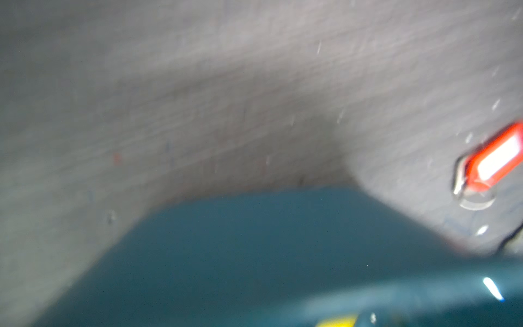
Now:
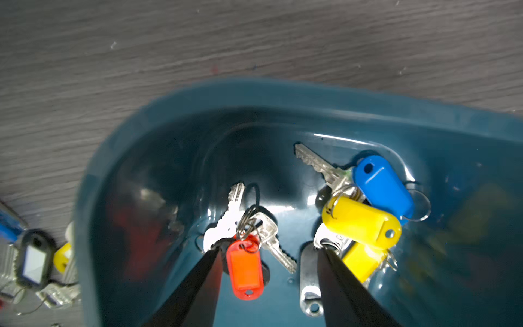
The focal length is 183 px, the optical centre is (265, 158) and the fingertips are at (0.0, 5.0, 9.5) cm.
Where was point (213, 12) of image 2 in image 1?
[98, 97]
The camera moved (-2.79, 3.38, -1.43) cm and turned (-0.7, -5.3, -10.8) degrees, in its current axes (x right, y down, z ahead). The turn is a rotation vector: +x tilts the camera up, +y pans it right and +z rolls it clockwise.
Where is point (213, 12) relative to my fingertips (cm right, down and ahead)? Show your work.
Match in image 1: (98, 97)
Lens distortion: small
With the camera's turn undone = (98, 97) rotated by (0.7, 5.3, 10.8) degrees = (139, 72)
Shift in x = 139 − 213 = -74 px
Pixels from centre = 139 − 265 = -126 px
Depth = (focal length × move right − pixels from centre × move ahead) ÷ shift = (183 × (-2.79) − (-126) × (-1.43)) ÷ (-74) = (-510.57 − 180.18) ÷ (-74) = -690.75 ÷ (-74) = 9.3 cm
Right of the camera ≈ -2.6 cm
Down from the camera ≈ -7.0 cm
Offset = (right, down, depth) − fingertips = (-2.6, -7.0, 9.3) − (0.0, 5.0, 9.5) = (-2.6, -12.0, -0.2) cm
Is that point where the fingertips would close? no
